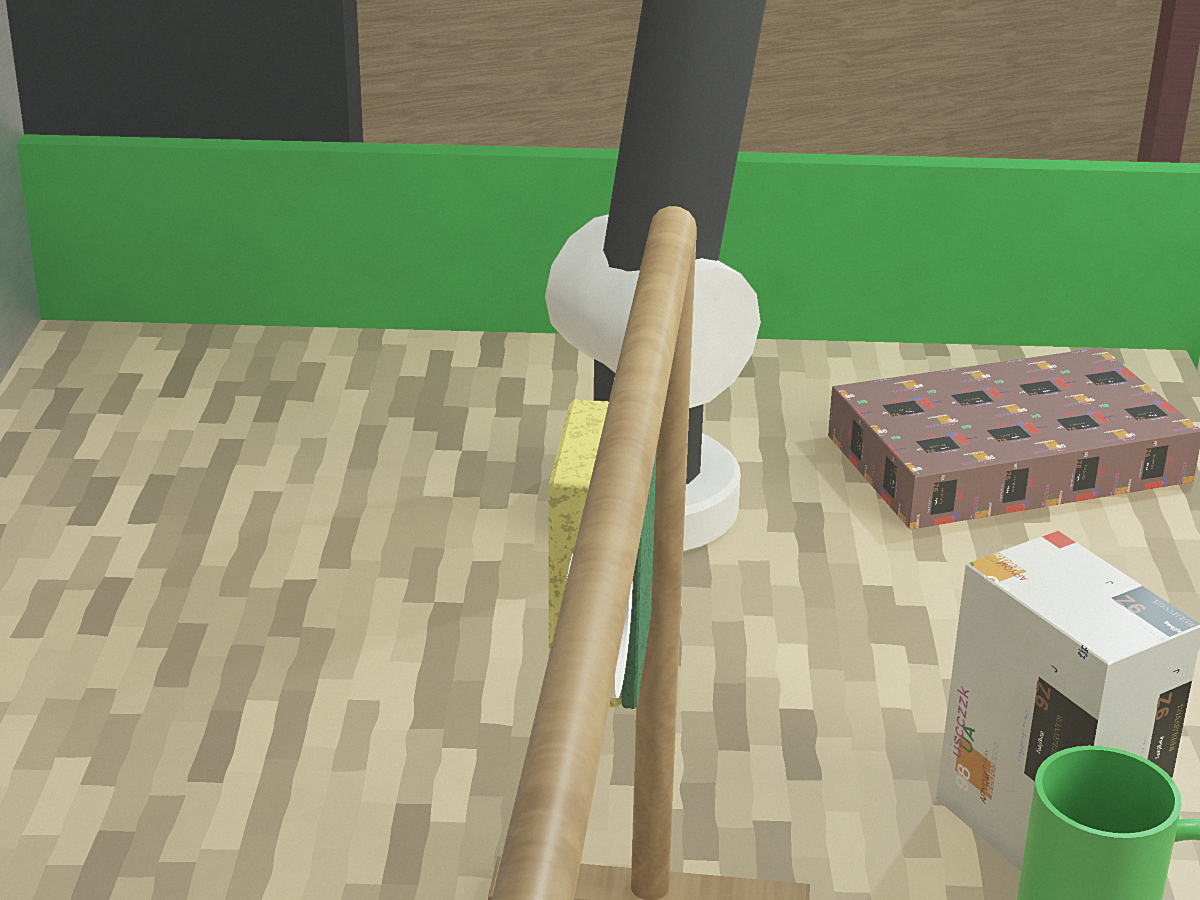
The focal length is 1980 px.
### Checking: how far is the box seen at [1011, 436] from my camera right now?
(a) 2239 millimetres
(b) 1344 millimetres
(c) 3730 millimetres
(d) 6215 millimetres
(b)

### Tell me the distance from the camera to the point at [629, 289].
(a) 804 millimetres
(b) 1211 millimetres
(b)

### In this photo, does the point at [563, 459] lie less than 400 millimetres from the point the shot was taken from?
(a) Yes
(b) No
(b)

